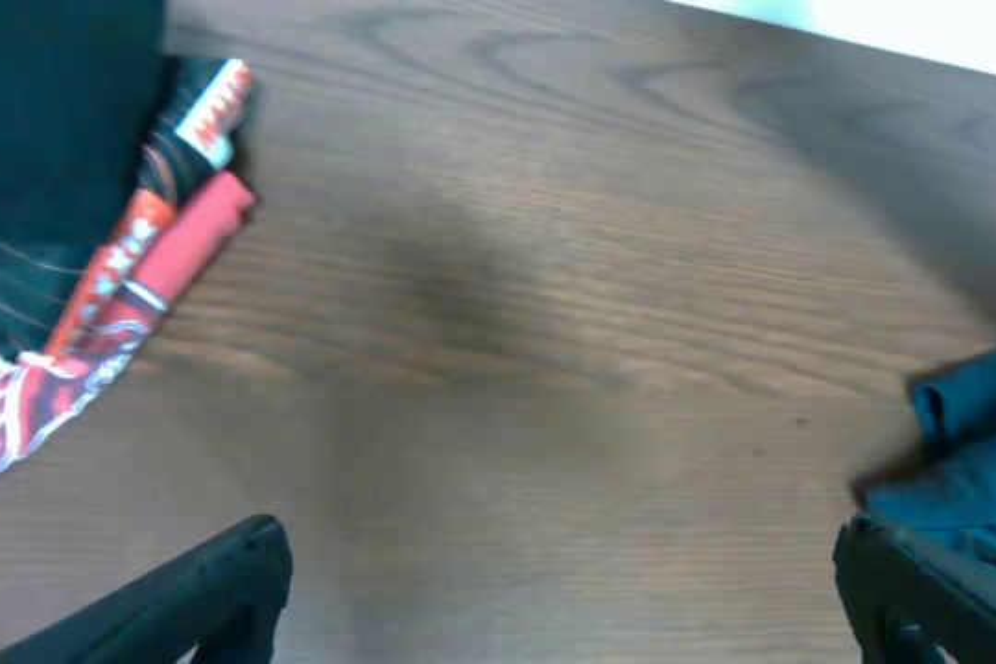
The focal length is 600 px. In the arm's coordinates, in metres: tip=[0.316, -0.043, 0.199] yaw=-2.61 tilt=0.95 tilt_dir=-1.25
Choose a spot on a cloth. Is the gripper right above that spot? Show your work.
Cloth: at (30, 395)
Where the gripper would land: (435, 599)
Offset right in the image ≈ -0.177 m
Offset up in the image ≈ 0.073 m
Image right, in the arm's axes = (cos(yaw), sin(yaw)) = (cos(-2.61), sin(-2.61)) = (-0.862, -0.507)
Image up, in the arm's axes = (-sin(yaw), cos(yaw)) = (0.507, -0.862)
Move = offset right * image right + offset up * image up = -0.177 * (-0.862, -0.507) + 0.073 * (0.507, -0.862) = (0.190, 0.027) m
New position = tip + move = (0.316, -0.043) + (0.190, 0.027) = (0.506, -0.016) m
Length of the move = sqrt(0.190^2 + 0.027^2) = 0.192 m
Lined up (within 0.02 m)? 0.192 >= 0.02, so no
